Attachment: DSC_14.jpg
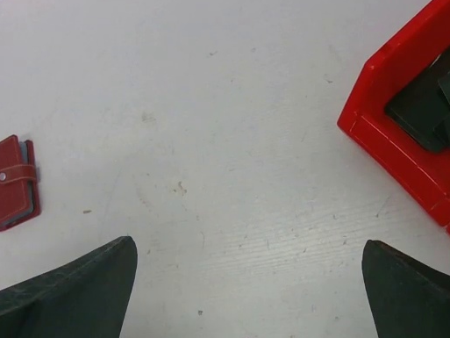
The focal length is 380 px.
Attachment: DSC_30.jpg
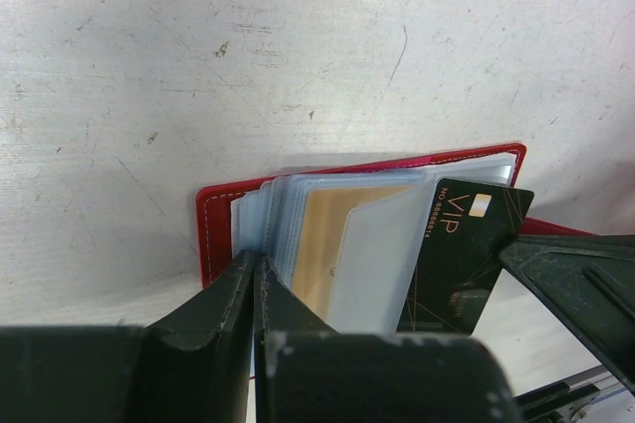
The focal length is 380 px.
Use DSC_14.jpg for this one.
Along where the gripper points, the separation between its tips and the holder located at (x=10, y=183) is nine inches.
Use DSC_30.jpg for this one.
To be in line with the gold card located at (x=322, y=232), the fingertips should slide one inch right.
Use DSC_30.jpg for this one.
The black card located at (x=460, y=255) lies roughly four inches from the fingertips.
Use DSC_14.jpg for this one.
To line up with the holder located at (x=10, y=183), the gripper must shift left.
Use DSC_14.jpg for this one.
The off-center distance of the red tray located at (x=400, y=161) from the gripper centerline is four inches right.
